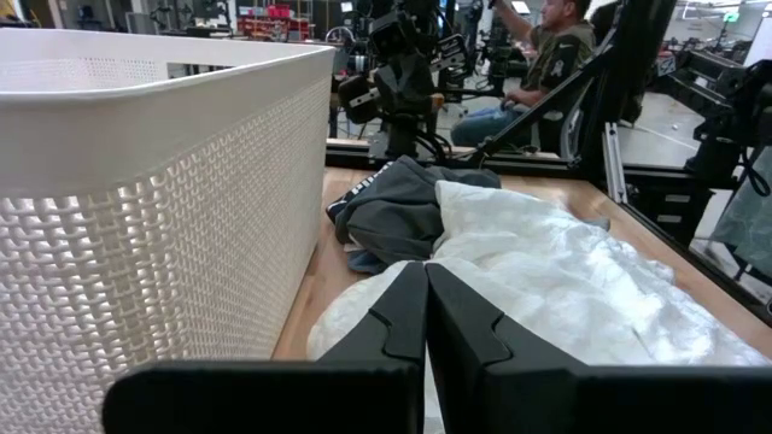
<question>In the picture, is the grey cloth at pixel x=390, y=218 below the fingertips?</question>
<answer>no</answer>
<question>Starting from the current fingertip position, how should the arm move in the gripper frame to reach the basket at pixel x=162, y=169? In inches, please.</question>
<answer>3.3 left / 1.1 up / 1.0 forward</answer>
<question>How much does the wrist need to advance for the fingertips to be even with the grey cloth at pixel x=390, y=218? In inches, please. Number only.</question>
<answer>11.3</answer>
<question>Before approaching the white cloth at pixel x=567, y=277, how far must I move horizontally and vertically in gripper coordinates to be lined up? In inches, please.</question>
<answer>4.8 right / 3.3 down</answer>
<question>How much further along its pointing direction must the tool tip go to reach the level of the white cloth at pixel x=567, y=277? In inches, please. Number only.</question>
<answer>6.4</answer>
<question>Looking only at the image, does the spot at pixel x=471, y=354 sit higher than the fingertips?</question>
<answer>no</answer>
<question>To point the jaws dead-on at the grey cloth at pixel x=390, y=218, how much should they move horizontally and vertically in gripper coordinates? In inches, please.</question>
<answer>0.4 left / 3.2 down</answer>
